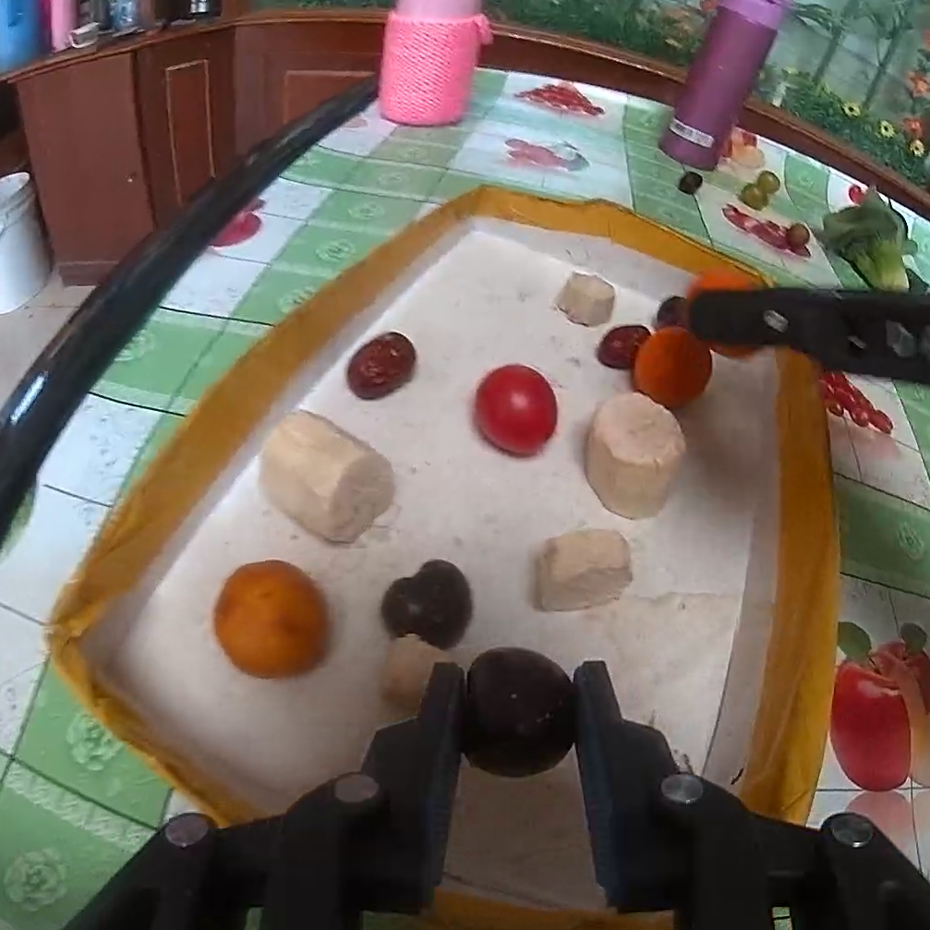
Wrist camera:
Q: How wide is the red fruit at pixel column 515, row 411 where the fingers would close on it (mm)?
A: 31 mm
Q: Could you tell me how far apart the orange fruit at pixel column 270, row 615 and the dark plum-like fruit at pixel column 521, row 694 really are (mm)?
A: 67 mm
